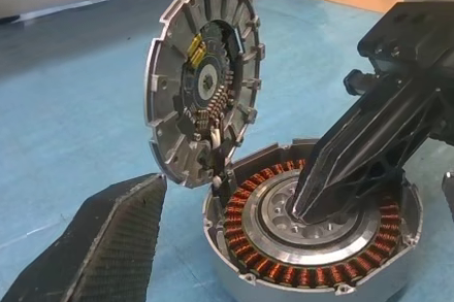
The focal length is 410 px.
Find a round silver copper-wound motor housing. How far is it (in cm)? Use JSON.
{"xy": [323, 275], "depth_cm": 15.5}
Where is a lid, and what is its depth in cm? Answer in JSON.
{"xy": [206, 55], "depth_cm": 17.1}
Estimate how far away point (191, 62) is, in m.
0.159
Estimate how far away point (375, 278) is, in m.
0.147
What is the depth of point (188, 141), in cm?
17.0
